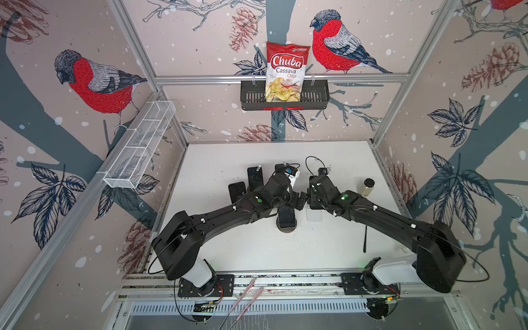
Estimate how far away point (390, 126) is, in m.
1.146
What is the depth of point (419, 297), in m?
0.740
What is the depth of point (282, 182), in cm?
62.5
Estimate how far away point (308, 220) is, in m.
0.911
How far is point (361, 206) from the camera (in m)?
0.565
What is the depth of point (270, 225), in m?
0.901
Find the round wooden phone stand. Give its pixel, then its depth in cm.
(286, 230), 87.6 cm
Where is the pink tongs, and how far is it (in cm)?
(245, 292), 72.3 cm
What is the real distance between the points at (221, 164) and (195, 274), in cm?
64.8
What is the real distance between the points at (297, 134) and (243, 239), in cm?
69.4
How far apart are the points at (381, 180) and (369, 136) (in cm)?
31.6
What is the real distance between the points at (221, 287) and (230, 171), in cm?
53.9
